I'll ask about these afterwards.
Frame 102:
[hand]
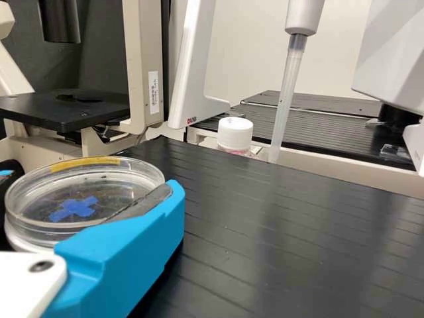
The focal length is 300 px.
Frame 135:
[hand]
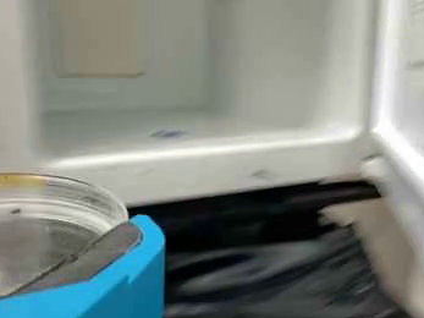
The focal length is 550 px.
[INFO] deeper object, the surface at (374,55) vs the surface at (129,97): the surface at (129,97)
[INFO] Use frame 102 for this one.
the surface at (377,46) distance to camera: 0.47 m
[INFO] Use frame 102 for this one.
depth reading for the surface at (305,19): 0.30 m
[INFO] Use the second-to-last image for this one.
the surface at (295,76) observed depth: 0.33 m
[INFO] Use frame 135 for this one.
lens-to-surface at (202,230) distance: 0.44 m
